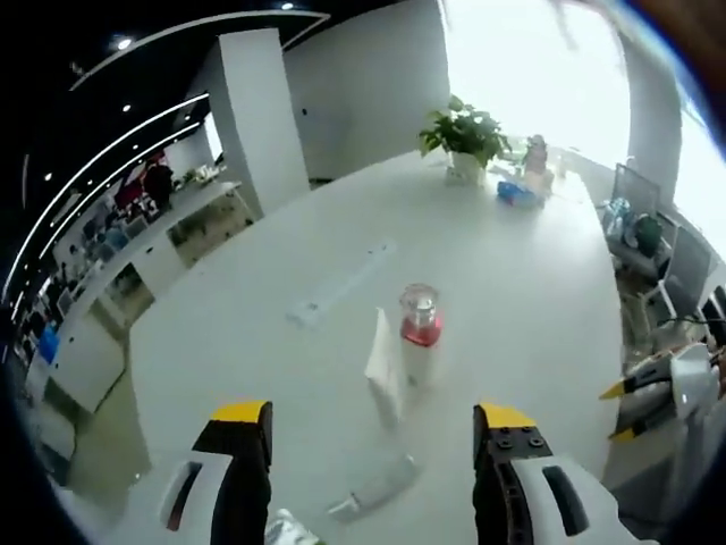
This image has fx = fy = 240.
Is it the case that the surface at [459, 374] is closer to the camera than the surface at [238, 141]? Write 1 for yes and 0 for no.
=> 1
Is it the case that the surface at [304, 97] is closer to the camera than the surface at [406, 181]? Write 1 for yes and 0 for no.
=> 0
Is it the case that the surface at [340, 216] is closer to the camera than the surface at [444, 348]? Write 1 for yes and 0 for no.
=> 0
